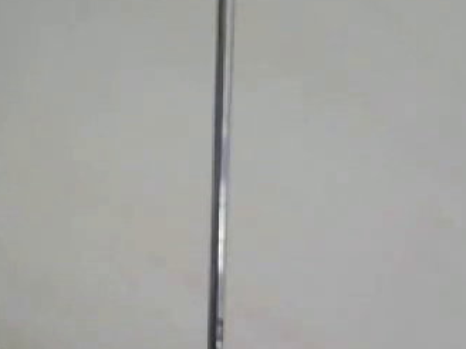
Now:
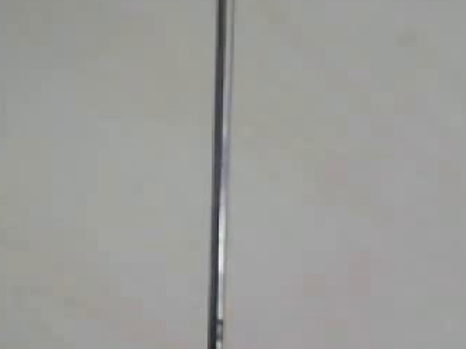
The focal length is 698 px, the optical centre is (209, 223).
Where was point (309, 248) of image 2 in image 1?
[389, 220]
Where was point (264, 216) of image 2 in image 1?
[347, 188]
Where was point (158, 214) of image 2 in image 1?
[245, 184]
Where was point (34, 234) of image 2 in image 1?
[129, 201]
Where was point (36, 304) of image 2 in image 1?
[128, 266]
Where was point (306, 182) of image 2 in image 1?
[388, 156]
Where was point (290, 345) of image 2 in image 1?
[367, 313]
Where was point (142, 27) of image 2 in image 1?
[238, 9]
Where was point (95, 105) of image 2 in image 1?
[191, 81]
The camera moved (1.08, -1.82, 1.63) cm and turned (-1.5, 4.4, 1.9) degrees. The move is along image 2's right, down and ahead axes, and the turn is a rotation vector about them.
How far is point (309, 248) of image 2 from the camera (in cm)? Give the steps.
In image 1: (389, 220)
Lens distortion: small
Corrected for the turn = (389, 220) rotated by (1.5, -4.4, -1.9) degrees = (332, 197)
Parallax in y = 197 - 248 = -51 px
Pixels from centre = 197 - 223 = -26 px
Depth = (focal length * move down - pixels from centre * move ahead) / parallax = (698 * (-1.82) - (-26) * 1.63) / (-51) = (-1270.36 - (-42.38)) / (-51) = -1227.98 / (-51) = 24.1 cm
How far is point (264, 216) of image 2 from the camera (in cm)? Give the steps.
In image 1: (347, 188)
Lens distortion: small
Corrected for the turn = (347, 188) rotated by (1.5, -4.4, -1.9) degrees = (291, 167)
Parallax in y = 167 - 216 = -49 px
Pixels from centre = 167 - 223 = -56 px
Depth = (focal length * move down - pixels from centre * move ahead) / parallax = (698 * (-1.82) - (-56) * 1.63) / (-49) = (-1270.36 - (-91.28)) / (-49) = -1179.08 / (-49) = 24.1 cm
